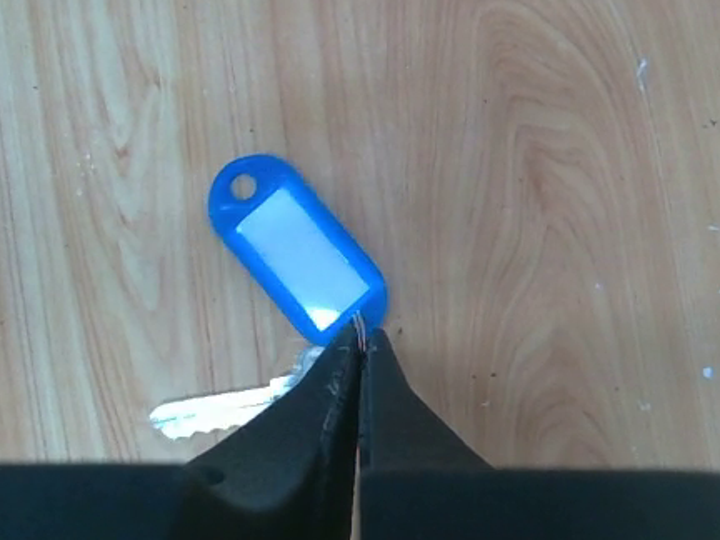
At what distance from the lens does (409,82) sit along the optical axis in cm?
15.9

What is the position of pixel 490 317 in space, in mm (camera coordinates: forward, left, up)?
(159, -29, -10)

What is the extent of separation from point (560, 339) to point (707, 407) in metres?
0.036

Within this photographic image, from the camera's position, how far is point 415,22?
0.159 meters

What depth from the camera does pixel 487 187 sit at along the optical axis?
0.520 feet

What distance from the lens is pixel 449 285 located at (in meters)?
0.159

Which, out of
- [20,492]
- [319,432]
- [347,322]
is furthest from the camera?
[347,322]

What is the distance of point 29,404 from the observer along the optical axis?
16.3cm

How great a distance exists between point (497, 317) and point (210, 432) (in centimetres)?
6.9

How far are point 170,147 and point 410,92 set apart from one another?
5.5cm

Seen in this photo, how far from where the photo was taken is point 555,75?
0.517 feet

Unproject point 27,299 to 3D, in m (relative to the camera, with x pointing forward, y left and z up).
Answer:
(0.163, 0.074, -0.006)

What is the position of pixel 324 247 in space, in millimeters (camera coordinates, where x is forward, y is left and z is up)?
(153, 7, 5)

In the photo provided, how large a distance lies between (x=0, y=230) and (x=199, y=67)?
0.058 metres

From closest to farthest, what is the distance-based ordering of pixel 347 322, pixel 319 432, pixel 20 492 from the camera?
1. pixel 20 492
2. pixel 319 432
3. pixel 347 322

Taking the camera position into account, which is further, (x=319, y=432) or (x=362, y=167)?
(x=362, y=167)

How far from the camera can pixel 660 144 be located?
15.7cm

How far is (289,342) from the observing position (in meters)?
0.161

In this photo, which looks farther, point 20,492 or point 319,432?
point 319,432

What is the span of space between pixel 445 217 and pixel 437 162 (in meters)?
0.012

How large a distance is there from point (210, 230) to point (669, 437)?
0.112 meters

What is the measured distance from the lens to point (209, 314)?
0.530 feet
